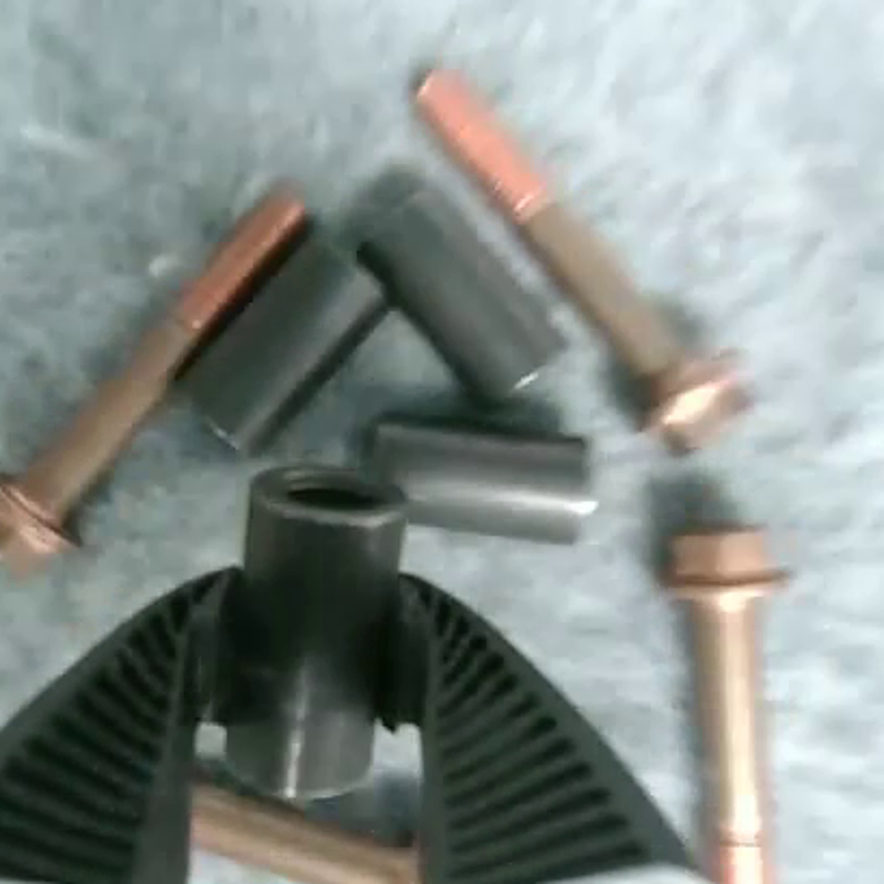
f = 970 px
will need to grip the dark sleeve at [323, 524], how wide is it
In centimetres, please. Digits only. 2
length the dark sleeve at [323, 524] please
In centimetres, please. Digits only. 4
